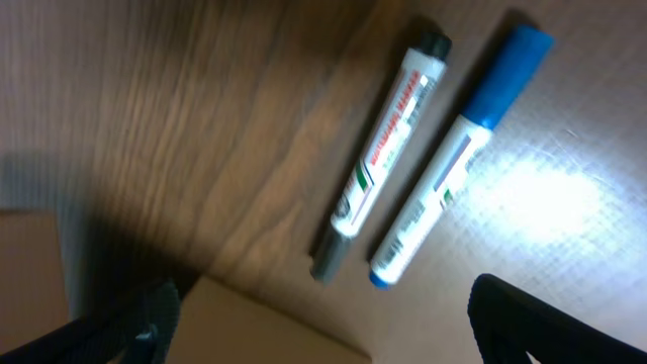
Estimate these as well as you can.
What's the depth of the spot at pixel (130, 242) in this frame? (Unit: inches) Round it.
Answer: 9 inches.
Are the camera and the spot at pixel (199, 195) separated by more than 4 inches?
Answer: Yes.
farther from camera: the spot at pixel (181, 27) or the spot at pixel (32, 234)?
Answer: The spot at pixel (32, 234).
